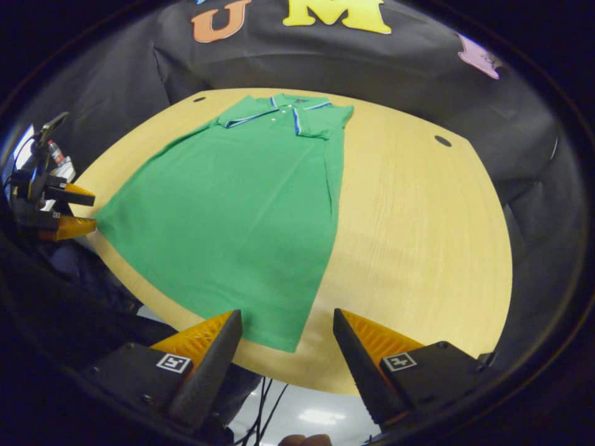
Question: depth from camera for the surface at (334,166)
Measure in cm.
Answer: About 29.3 centimetres.

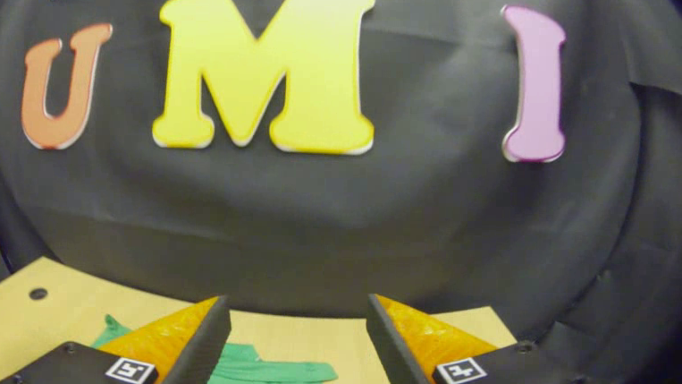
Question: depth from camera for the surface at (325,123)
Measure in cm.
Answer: About 39.1 centimetres.

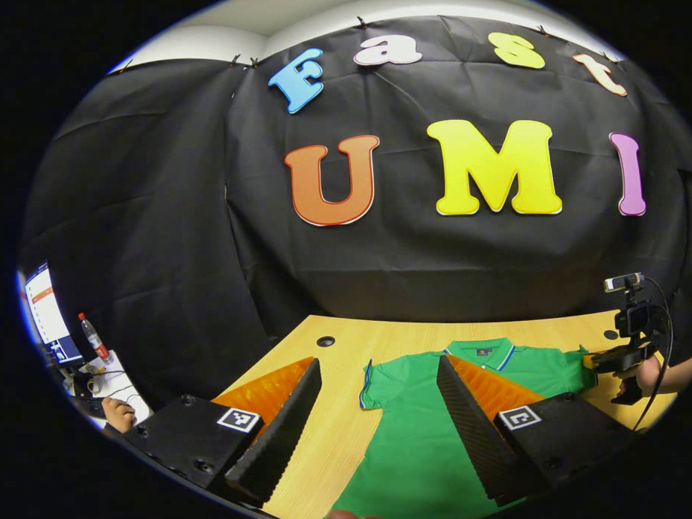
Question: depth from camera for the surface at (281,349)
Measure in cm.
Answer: About 58.9 centimetres.

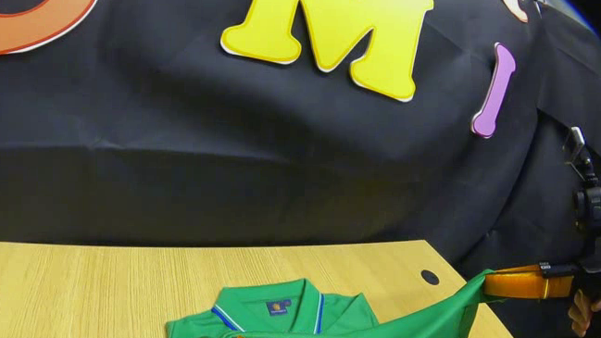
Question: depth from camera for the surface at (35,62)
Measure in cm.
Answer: About 22.4 centimetres.

